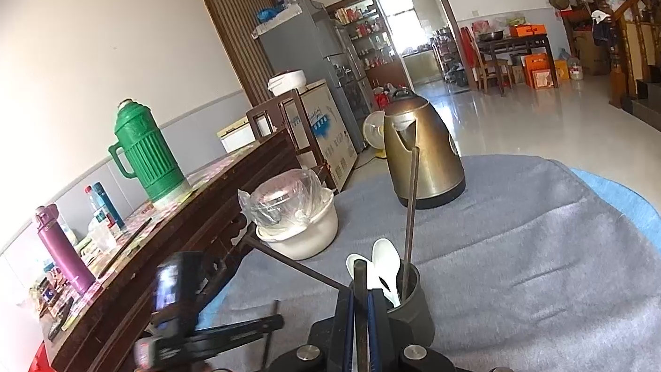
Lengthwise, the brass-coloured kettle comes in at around 24 centimetres.
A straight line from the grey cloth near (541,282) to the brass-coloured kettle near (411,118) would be 35 centimetres long.
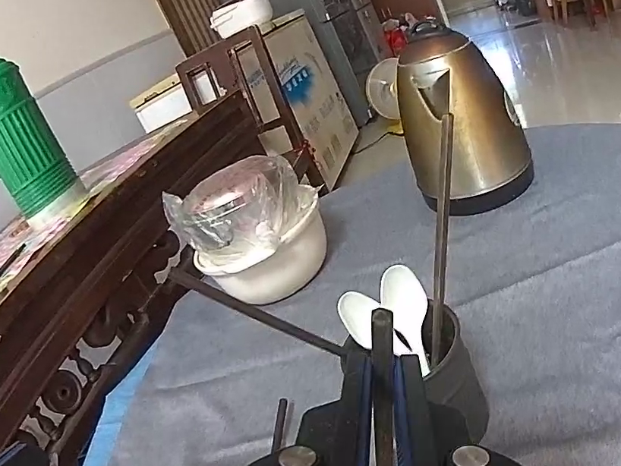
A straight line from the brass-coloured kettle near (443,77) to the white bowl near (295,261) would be 27 centimetres long.
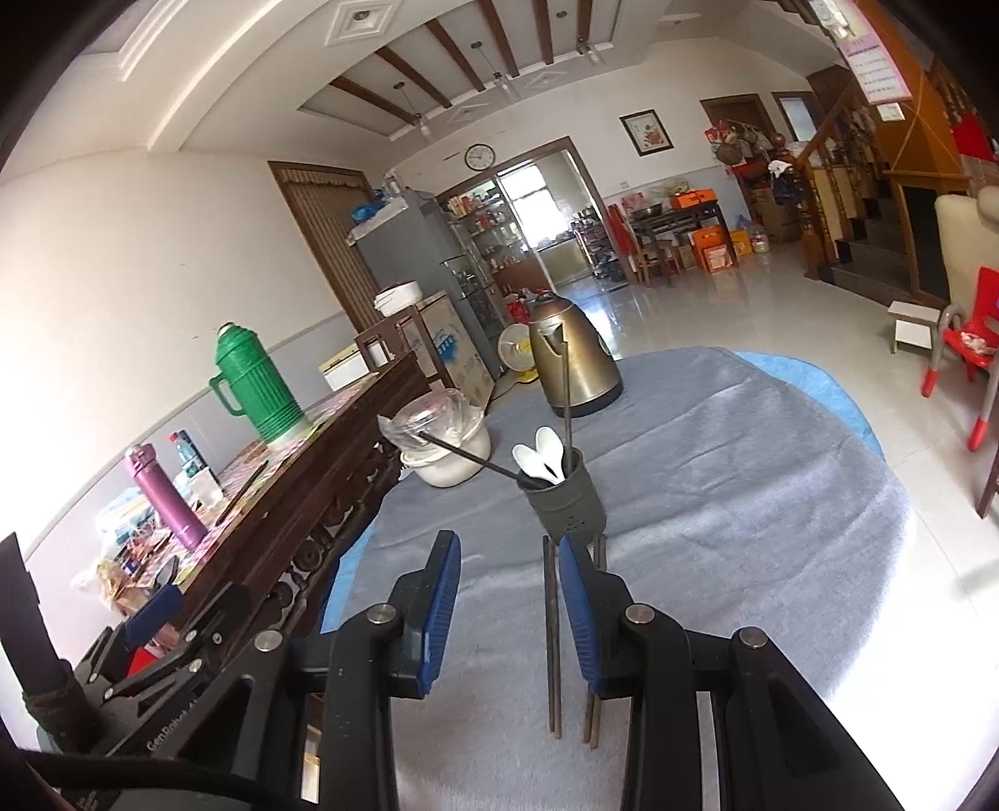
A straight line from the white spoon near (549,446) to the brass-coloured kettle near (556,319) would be 30 centimetres long.
